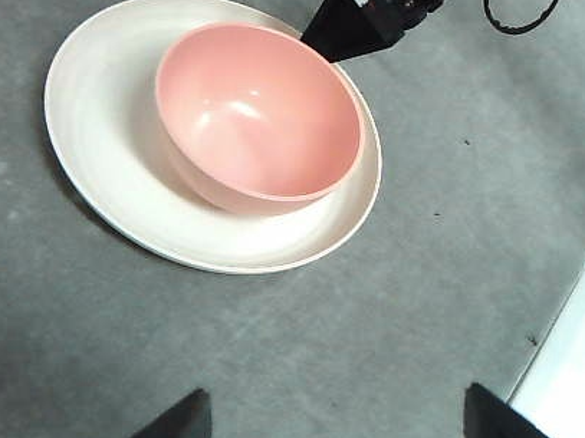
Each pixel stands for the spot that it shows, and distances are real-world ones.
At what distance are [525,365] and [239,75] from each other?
0.848 ft

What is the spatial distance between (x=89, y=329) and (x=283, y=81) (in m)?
0.190

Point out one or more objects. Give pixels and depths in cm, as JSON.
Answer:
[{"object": "bowl", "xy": [256, 117], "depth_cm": 42.8}, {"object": "plate", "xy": [101, 119], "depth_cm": 38.9}]

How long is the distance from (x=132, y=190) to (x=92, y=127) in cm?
4.4

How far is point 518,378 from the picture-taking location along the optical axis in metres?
0.402

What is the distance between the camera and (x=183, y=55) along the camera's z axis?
1.221 feet

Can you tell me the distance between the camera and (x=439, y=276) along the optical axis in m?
0.424

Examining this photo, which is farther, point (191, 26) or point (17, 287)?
point (191, 26)

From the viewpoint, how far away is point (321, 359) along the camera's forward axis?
366 millimetres

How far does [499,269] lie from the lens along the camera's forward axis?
1.458ft

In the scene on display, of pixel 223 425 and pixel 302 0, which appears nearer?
pixel 223 425

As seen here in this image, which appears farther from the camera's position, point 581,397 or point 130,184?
point 581,397

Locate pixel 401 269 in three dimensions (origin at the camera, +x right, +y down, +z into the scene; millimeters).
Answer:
(71, 33, 418)

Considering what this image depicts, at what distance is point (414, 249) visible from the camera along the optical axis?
0.430 metres

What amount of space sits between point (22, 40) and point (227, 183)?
172 millimetres

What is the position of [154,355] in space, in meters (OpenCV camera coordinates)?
(-0.070, 0.070, 0.337)

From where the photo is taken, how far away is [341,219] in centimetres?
40.8

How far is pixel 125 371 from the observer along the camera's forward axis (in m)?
0.328
